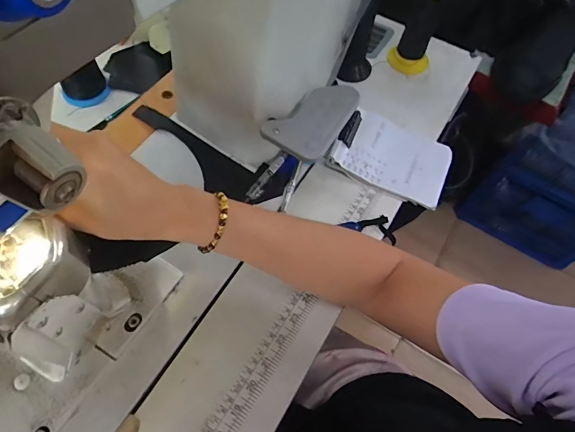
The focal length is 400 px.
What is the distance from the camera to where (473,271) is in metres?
1.52

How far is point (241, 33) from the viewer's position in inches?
12.72

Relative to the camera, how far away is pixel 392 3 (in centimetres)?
66.0

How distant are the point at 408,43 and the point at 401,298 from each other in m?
0.45

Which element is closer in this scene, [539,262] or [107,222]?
[107,222]

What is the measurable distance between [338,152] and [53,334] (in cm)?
36.9

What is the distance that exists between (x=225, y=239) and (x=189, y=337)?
14.4cm

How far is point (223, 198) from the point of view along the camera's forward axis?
0.31m

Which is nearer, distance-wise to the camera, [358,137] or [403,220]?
[358,137]

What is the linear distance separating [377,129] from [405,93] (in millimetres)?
94

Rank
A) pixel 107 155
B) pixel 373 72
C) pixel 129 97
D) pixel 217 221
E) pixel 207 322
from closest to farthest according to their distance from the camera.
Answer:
1. pixel 107 155
2. pixel 217 221
3. pixel 207 322
4. pixel 129 97
5. pixel 373 72

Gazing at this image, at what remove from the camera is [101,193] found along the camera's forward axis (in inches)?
9.93

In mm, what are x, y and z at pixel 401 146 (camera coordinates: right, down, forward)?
(151, -91, 526)

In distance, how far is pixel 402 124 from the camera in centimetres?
59.6

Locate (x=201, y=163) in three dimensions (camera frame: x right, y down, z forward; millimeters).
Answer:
(-104, -64, 482)

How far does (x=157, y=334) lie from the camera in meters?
0.39

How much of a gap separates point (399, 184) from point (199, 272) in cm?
26.9

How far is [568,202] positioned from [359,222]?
1180 millimetres

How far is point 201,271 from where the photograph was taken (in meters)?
0.43

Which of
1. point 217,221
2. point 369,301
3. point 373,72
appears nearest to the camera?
point 217,221

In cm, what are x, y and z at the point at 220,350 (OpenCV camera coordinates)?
(-6.7, 13.4, 39.7)

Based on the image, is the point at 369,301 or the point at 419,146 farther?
the point at 419,146

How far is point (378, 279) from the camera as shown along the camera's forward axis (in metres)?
0.35
